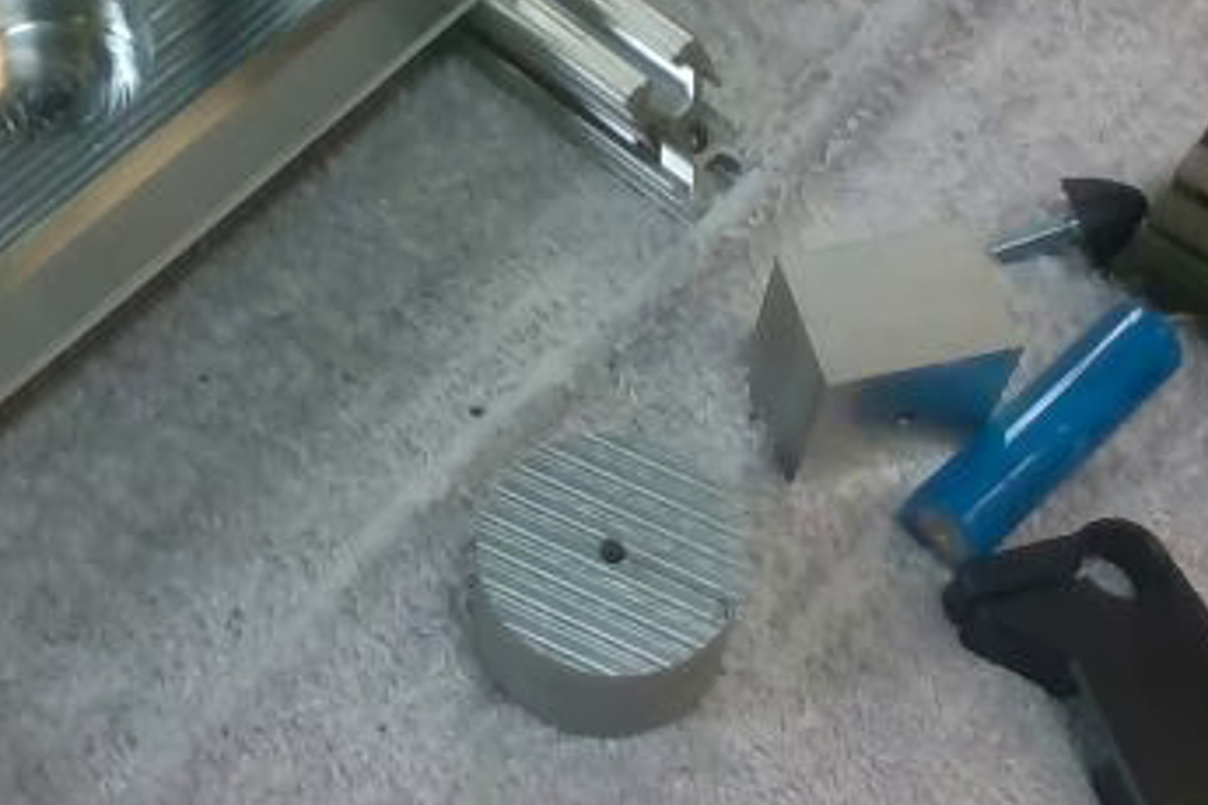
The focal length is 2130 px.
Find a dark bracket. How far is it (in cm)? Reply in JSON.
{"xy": [1192, 757], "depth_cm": 38.2}
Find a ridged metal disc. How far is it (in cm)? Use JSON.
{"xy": [611, 589], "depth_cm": 38.2}
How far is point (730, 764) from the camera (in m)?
0.394
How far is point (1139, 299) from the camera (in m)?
0.446
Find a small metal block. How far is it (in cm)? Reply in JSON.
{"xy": [884, 330], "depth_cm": 39.9}
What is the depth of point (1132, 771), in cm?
38.0
